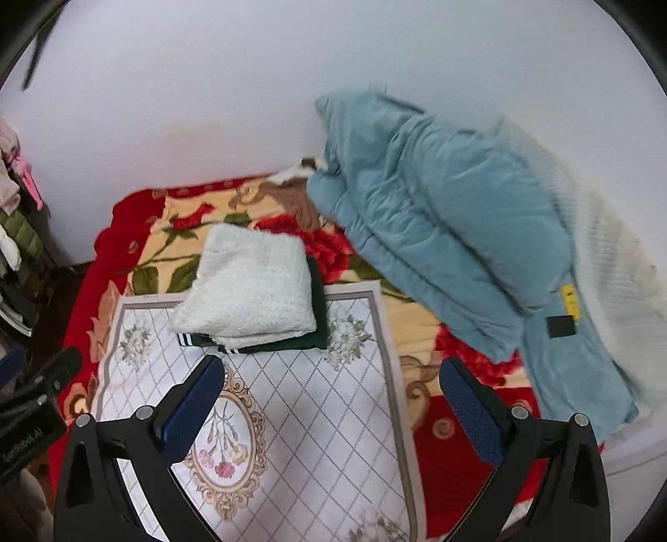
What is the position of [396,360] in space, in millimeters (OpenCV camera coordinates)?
(195, 228, 723)

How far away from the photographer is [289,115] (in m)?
0.855

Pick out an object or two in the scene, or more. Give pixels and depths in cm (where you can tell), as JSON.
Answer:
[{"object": "blue padded coat", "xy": [437, 234]}, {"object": "floral blanket", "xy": [437, 450], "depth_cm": 56.0}]

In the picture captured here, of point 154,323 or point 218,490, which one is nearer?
point 218,490

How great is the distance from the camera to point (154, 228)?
1011 mm

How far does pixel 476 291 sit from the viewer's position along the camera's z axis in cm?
53.6

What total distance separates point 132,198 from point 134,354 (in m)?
0.852

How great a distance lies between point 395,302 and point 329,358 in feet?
1.028

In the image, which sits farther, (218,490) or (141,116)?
(141,116)

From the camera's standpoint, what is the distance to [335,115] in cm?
84.0

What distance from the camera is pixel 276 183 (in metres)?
1.085

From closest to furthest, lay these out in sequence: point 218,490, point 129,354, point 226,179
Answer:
point 218,490 → point 129,354 → point 226,179

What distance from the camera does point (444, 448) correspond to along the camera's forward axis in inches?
22.11

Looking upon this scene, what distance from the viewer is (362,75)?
2.423 feet

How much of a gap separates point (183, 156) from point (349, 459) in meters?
1.276

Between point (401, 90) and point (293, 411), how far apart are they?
47.08 inches

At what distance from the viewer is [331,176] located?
32.01 inches

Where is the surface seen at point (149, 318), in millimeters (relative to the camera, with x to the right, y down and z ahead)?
(-651, 125, 745)
